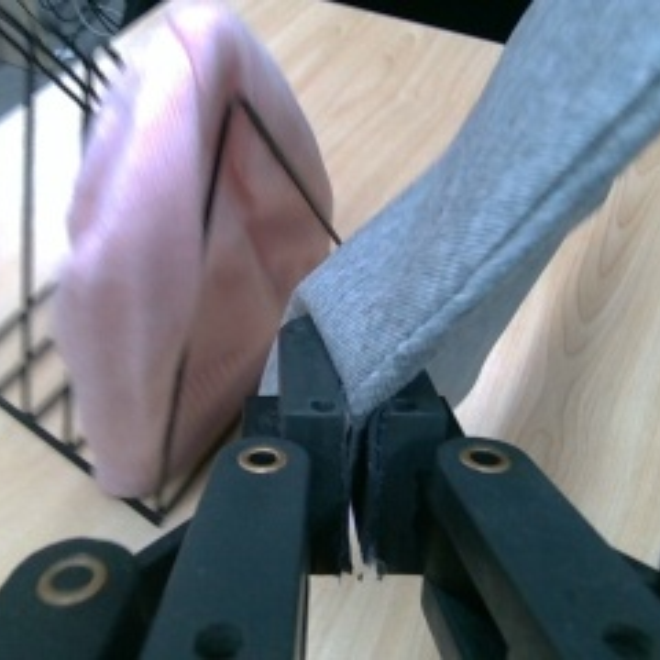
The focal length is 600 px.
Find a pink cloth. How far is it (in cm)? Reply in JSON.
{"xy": [174, 259], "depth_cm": 18.3}
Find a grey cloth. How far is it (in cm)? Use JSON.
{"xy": [501, 235], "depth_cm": 8.3}
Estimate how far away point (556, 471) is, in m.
0.294
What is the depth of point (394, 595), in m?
0.265
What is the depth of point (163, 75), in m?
0.170
